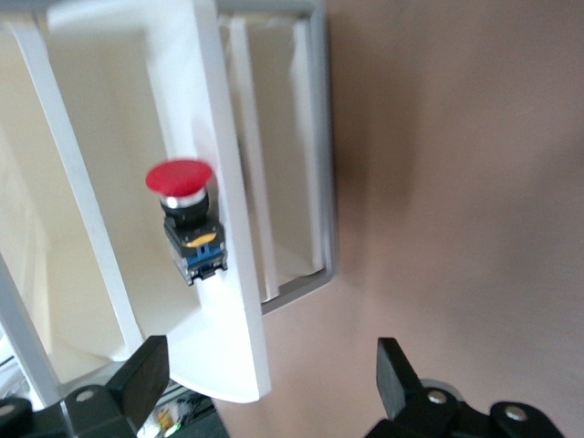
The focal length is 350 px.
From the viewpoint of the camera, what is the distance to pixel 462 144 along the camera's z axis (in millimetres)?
239

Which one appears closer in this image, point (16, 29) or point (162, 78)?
point (16, 29)

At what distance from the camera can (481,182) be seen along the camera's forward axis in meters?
0.235

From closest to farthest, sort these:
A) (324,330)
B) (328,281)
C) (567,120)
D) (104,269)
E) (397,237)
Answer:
(567,120), (104,269), (397,237), (328,281), (324,330)

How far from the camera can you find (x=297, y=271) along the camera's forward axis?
405 millimetres

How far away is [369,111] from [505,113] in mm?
114

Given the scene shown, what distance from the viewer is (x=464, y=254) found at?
0.259m

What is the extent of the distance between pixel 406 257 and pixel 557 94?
163 millimetres

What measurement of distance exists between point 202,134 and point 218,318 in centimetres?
16.7

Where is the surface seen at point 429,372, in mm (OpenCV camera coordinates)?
(124, 138, 323)

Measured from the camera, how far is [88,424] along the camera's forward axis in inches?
3.40

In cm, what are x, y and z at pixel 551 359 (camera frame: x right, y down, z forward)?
(16.5, 8.8, 22.6)

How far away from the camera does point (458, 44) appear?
22.3 cm

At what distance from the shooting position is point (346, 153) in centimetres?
34.0

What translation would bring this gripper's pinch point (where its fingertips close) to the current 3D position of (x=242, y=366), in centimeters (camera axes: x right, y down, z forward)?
(-3.1, 5.0, 11.2)

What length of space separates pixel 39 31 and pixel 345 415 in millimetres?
519

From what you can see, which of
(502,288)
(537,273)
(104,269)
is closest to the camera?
(537,273)

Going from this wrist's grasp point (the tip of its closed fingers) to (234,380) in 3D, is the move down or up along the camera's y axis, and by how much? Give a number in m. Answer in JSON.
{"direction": "down", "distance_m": 0.066}

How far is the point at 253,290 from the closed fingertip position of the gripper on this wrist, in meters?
0.079

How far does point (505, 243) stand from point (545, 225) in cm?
2.8

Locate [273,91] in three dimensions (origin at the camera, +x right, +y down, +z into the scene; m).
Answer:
(-0.022, -0.135, 0.362)

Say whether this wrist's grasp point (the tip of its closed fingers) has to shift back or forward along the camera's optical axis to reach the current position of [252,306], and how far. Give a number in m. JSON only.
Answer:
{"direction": "forward", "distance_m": 0.078}

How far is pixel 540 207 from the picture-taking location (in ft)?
0.683

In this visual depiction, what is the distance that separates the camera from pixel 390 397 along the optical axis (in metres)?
0.129

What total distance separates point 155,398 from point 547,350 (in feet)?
0.775

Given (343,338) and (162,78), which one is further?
(343,338)

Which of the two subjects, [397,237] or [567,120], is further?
[397,237]
